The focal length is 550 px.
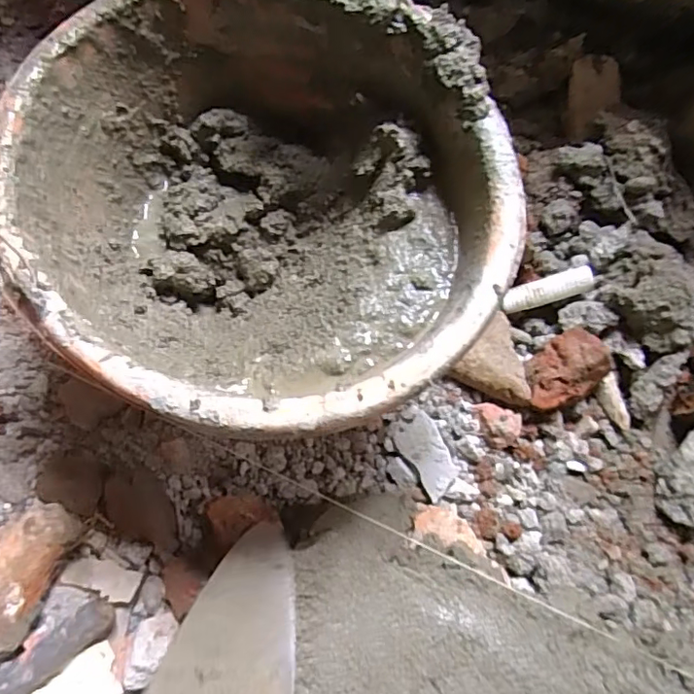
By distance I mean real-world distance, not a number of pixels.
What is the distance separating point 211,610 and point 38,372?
0.258 meters

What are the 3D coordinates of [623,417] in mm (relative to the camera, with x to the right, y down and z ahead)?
(206, 52, 406)

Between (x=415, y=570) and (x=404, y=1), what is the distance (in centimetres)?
33.3

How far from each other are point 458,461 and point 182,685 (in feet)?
0.754

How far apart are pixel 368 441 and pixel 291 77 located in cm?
27.3

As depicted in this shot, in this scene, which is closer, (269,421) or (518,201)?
(269,421)

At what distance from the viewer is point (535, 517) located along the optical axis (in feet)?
1.315

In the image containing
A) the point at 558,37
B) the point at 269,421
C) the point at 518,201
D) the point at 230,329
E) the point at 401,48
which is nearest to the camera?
the point at 269,421

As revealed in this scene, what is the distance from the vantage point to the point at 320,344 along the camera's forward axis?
1.005ft

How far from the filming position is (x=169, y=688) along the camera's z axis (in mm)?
308

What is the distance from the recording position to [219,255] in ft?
1.320

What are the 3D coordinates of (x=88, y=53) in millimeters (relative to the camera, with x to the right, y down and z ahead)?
(-153, -174, 324)

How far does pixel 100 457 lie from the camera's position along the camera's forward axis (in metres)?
0.431

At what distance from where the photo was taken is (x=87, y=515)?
1.355ft

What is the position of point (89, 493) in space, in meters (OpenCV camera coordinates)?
(-0.196, 0.111, 0.415)

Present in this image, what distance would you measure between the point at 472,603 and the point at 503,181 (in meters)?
0.251

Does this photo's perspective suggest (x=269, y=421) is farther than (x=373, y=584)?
No

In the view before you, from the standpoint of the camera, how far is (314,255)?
37.6 centimetres

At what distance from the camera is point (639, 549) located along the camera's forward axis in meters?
0.389

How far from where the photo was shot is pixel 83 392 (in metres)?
0.446

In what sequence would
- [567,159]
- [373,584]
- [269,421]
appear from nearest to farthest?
1. [269,421]
2. [373,584]
3. [567,159]

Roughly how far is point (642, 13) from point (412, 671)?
579 millimetres

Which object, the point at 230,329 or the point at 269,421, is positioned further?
the point at 230,329
